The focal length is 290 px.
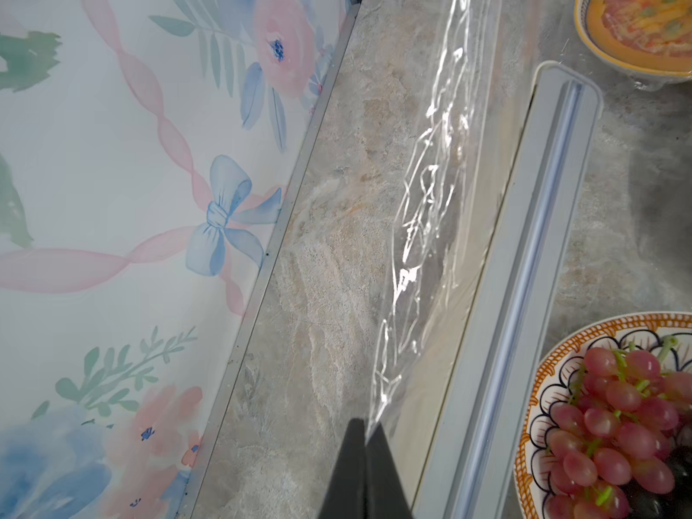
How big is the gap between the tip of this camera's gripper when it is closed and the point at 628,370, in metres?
0.21

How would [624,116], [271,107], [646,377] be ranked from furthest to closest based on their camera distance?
[271,107] > [624,116] > [646,377]

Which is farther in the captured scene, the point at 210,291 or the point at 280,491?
the point at 210,291

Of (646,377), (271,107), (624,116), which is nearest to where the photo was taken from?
(646,377)

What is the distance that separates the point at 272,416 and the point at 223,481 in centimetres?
8.6

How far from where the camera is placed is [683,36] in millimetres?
258

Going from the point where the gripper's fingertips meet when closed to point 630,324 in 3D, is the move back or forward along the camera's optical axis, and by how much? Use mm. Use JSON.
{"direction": "forward", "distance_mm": 100}

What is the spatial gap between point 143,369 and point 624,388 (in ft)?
1.38

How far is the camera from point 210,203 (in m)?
0.37

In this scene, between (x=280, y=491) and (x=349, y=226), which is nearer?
(x=280, y=491)

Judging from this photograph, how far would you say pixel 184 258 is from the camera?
1.137 ft

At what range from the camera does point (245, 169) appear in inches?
15.99

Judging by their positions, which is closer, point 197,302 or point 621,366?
point 621,366

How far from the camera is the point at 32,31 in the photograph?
9.33 inches

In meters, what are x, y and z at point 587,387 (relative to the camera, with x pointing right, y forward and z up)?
(0.179, 0.201, -0.088)

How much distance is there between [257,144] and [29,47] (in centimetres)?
21.5

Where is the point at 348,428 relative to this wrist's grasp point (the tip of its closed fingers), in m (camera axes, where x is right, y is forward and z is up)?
(-0.005, -0.006, 0.004)

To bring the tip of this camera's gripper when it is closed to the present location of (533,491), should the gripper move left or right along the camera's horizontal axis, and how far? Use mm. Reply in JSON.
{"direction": "right", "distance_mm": 125}

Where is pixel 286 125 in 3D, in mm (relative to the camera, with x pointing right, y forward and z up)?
(-91, 461, 194)

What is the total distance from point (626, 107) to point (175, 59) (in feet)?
1.54

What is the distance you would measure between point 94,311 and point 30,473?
0.415 ft

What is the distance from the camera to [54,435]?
263 mm

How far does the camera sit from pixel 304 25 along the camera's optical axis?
18.81 inches

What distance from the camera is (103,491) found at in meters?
0.29

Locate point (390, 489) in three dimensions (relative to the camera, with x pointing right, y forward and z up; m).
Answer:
(0.010, 0.063, -0.048)

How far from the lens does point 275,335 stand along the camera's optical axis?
1.206 ft

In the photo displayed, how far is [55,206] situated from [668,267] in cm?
50.6
